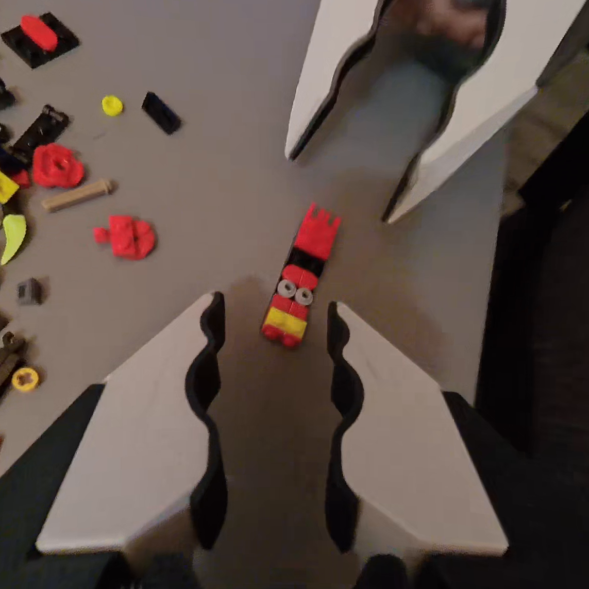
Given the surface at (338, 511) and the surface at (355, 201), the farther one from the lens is the surface at (355, 201).
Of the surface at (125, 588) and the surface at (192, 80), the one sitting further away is the surface at (192, 80).
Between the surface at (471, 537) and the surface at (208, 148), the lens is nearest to the surface at (471, 537).
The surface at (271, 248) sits 188 mm from the camera.
